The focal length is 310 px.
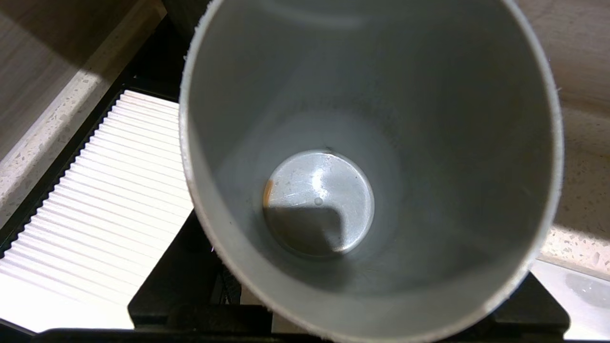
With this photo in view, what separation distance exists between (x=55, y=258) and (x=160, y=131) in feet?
0.291

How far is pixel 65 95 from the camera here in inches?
9.31

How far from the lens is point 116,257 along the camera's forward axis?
0.528 feet

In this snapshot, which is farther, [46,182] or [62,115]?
[62,115]

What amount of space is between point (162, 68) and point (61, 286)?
148mm

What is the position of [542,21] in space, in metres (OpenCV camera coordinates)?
(0.161, -0.106, 0.208)

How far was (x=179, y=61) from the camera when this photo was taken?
22.9 centimetres

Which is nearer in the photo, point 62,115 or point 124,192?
point 124,192

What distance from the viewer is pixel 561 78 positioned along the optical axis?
23.5 centimetres

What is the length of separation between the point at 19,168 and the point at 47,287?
0.108 metres

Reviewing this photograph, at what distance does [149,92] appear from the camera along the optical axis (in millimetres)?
208

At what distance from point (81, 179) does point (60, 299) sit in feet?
0.218

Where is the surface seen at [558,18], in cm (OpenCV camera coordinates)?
(16.8, -10.5, 20.4)

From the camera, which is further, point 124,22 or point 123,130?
point 124,22

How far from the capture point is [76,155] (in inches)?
7.37

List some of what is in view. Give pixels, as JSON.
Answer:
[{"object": "grey cup", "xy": [366, 166]}]

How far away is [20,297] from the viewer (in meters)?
0.151

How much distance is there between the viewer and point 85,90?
0.242m
